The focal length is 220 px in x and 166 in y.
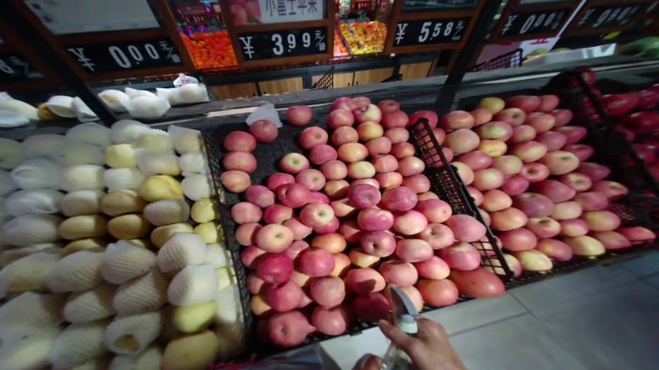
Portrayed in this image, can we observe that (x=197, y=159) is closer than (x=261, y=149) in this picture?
Yes

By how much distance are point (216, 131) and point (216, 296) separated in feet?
1.87

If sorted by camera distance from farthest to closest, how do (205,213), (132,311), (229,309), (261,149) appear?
(261,149) → (205,213) → (229,309) → (132,311)

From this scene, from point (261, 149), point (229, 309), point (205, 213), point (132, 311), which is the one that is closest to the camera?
point (132, 311)

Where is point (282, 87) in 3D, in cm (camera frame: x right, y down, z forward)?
(-60.5, -161.1, 290.9)

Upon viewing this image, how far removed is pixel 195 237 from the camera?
434 millimetres

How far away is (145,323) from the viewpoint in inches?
13.13

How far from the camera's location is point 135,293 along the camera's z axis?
1.139ft

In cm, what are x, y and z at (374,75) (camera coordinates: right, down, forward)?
(57.0, -190.8, 320.1)

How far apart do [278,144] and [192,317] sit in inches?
21.99

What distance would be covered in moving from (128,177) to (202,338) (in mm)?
477

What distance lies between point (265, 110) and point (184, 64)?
0.26m

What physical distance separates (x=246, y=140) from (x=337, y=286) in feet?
1.61

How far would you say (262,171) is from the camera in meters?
0.61

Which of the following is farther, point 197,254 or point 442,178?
point 442,178

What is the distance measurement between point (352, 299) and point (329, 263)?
0.12 metres

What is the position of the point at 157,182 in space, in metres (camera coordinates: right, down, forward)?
(-0.391, -0.007, 0.471)

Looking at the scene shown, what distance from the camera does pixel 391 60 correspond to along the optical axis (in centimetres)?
288.0

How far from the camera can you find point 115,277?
1.158 feet

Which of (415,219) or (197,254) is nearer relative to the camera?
(197,254)

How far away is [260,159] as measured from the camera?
24.24 inches

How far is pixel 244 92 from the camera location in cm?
257.7

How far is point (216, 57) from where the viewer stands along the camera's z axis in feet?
7.96
